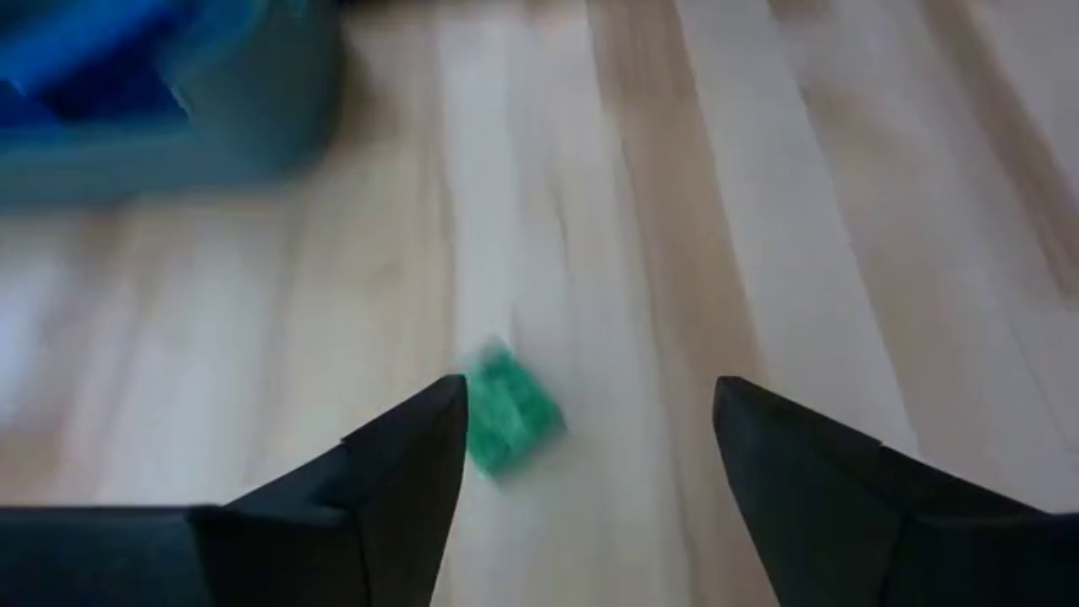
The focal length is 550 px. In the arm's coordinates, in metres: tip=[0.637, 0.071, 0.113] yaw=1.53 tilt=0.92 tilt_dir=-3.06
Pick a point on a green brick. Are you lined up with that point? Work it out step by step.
Green brick: at (508, 410)
Going straight down, the gripper lands at: (614, 493)
Error right in the image: about -0.030 m
Error up in the image: about 0.021 m
Image right, in the arm's axes = (cos(yaw), sin(yaw)) = (cos(1.53), sin(1.53)) = (0.041, 0.999)
Image up, in the arm's axes = (-sin(yaw), cos(yaw)) = (-0.999, 0.041)
Move = error right * image right + error up * image up = -0.030 * (0.041, 0.999) + 0.021 * (-0.999, 0.041) = (-0.022, -0.029) m
New position = tip + move = (0.637, 0.071) + (-0.022, -0.029) = (0.615, 0.042) m
Length of the move = sqrt((-0.022)^2 + (-0.029)^2) = 0.036 m
Lined up (within 0.02 m)? 0.036 >= 0.02, so no
